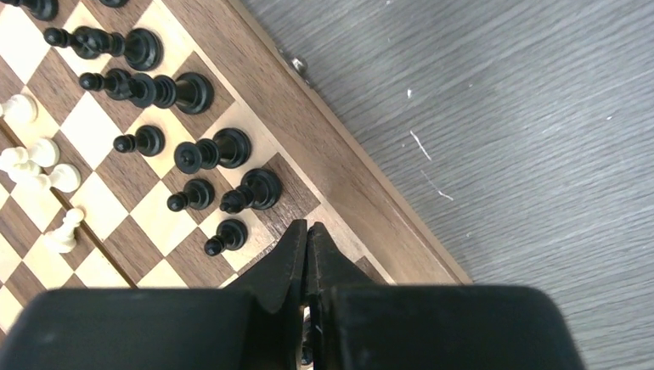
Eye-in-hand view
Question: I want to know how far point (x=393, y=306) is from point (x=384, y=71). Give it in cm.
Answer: about 15 cm

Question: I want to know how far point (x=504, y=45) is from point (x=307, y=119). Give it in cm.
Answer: about 9 cm

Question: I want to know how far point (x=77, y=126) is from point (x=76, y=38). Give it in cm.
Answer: about 5 cm

